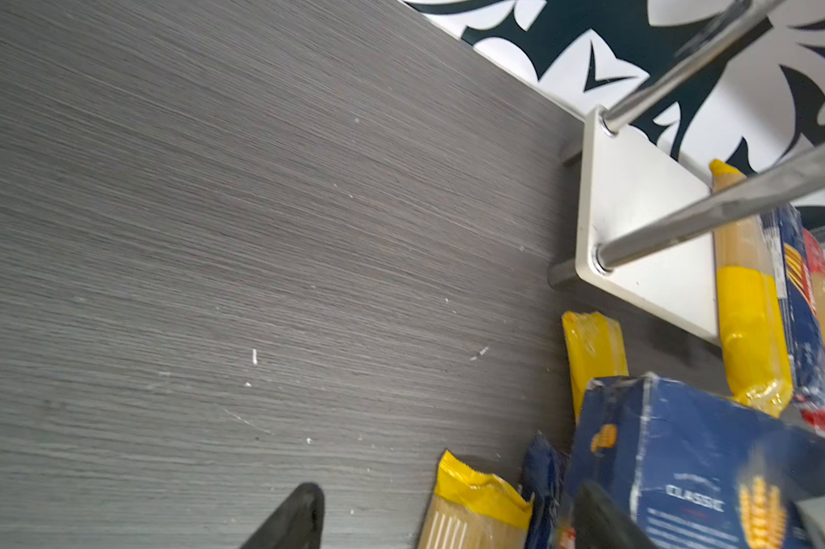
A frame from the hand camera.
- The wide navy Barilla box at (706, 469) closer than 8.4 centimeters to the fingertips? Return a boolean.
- False
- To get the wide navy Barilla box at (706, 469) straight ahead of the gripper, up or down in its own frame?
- Down
